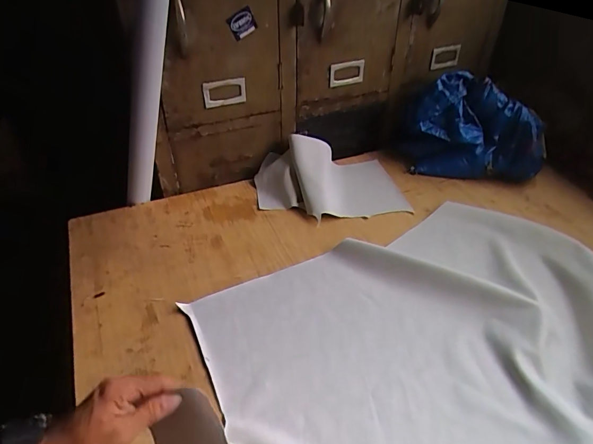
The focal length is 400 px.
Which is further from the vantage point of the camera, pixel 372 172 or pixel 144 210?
pixel 372 172

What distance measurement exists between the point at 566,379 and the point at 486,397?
128mm

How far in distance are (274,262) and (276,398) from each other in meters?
0.28

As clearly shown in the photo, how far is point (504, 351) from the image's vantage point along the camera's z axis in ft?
2.06

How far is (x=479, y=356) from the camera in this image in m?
0.62

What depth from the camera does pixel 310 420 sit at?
54.7cm

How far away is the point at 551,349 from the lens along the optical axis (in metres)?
0.63

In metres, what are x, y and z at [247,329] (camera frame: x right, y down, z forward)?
(-0.081, 0.176, 0.659)

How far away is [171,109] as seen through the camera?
2.600ft

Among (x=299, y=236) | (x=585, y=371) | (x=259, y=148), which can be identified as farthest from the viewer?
(x=259, y=148)

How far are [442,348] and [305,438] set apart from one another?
0.845ft

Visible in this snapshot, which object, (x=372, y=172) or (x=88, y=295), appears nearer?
(x=88, y=295)

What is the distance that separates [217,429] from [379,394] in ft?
0.85

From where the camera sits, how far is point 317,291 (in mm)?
721

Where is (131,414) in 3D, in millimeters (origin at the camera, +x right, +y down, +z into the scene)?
(-161, 188, 393)

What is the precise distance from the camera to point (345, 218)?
0.88 meters

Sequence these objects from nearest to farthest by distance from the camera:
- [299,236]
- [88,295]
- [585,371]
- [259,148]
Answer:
[585,371]
[88,295]
[299,236]
[259,148]

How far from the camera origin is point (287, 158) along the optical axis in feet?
3.21

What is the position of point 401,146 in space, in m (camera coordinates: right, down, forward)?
(0.269, -0.194, 1.031)

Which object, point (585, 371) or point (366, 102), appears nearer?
point (585, 371)

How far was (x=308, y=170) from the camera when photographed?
3.003 feet

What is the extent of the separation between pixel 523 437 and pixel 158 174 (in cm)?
78.9

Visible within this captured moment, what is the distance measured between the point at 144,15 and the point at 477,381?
744 millimetres
